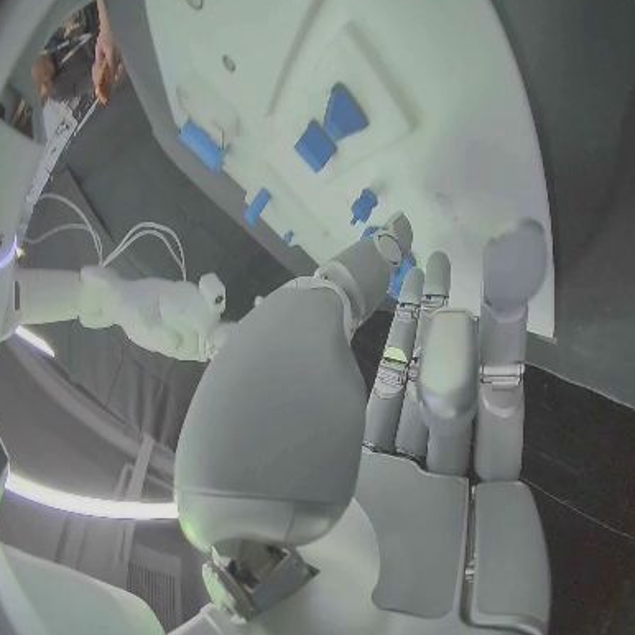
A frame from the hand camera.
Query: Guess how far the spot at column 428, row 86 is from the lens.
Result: 0.069 m.
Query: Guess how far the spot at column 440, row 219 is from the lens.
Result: 0.133 m.
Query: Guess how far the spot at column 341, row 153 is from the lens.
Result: 0.136 m.
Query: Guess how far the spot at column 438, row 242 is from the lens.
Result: 0.152 m.
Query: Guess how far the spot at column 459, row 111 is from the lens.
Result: 0.068 m.
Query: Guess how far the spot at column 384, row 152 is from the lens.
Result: 0.120 m.
